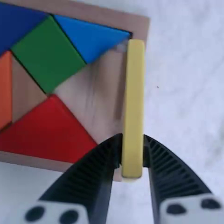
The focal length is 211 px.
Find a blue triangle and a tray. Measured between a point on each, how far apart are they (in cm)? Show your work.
Blue triangle: pixel (93, 37), depth ~ 14.5 cm
Tray: pixel (139, 28), depth ~ 14.5 cm
Offset across the image ~ 3.2 cm
Depth offset = 14.5 - 14.5 = 0.0 cm
Total distance = sqrt(offset across the image**2 + depth offset**2) = sqrt(3.2**2 + 0.0**2) = 3.2 cm
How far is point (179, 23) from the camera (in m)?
0.15
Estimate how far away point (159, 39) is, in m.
0.15
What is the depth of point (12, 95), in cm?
15.6
